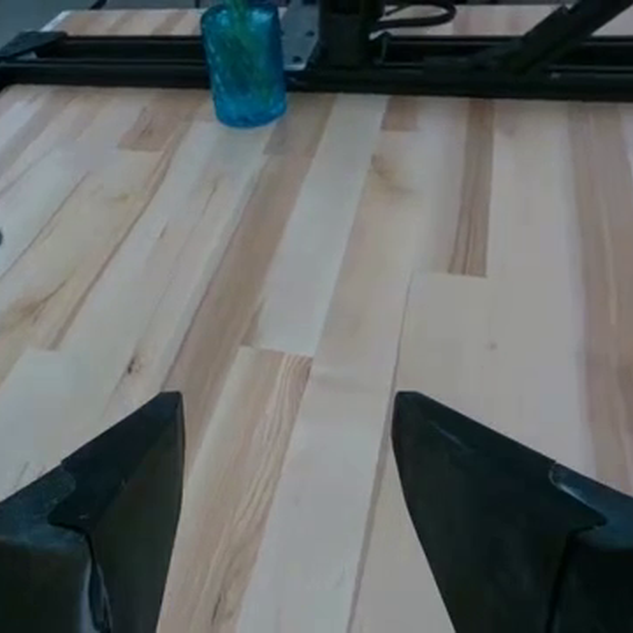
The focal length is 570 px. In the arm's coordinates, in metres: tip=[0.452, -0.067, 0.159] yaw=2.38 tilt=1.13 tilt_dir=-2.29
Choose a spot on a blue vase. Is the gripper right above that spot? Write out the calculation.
Blue vase: at (240, 32)
Going straight down, the gripper lands: below the picture
Gap right in the picture ~ -0.015 m
Gap up in the picture ~ 0.411 m
Picture right, in the arm's axes = (cos(yaw), sin(yaw)) = (cos(2.38), sin(2.38)) = (-0.724, 0.690)
Picture up, in the arm's axes = (-sin(yaw), cos(yaw)) = (-0.690, -0.724)
Move = gap right * picture right + gap up * picture up = -0.015 * (-0.724, 0.690) + 0.411 * (-0.690, -0.724) = (-0.273, -0.308) m
New position = tip + move = (0.452, -0.067) + (-0.273, -0.308) = (0.179, -0.375) m
Length of the move = sqrt((-0.273)**2 + (-0.308)**2) = 0.412 m
Lined up (within 0.02 m)? 0.412 >= 0.02, so no
